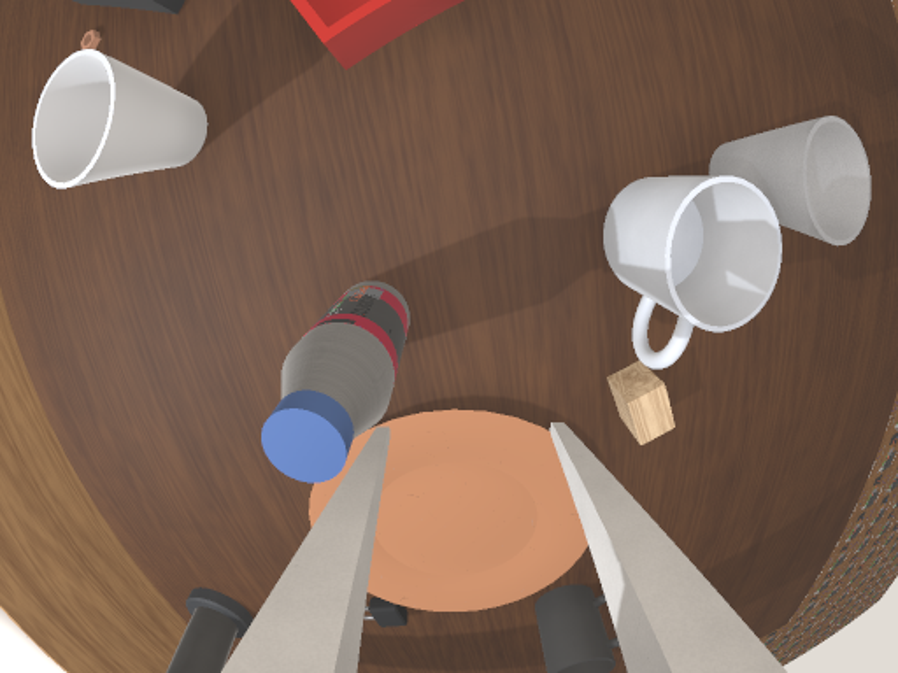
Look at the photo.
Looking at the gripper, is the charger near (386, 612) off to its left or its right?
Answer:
Hmm, left.
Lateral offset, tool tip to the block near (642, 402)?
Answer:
Close to 11.9 centimeters right.
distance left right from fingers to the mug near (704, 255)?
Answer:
Roughly 17.1 centimeters right.
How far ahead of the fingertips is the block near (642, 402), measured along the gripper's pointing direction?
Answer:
Approximately 8.1 centimeters.
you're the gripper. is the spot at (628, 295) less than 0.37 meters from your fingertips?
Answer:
yes
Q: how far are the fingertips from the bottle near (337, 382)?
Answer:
5.3 centimeters in a straight line.
